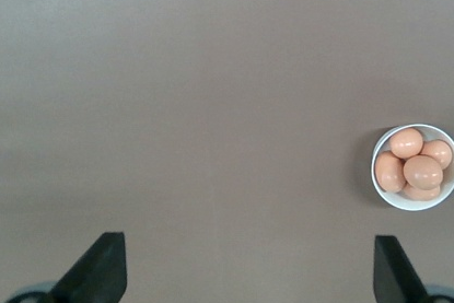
Looking down the gripper's axis, how far ahead of the tips is the tan egg located at (x=386, y=165), in cm? Leave out the unit. Answer: 38.8
The gripper needs to line up with the tan egg located at (x=386, y=165); what side-to-side move does that take, in cm? Leave out the unit. Positive means right. Answer: 15.3
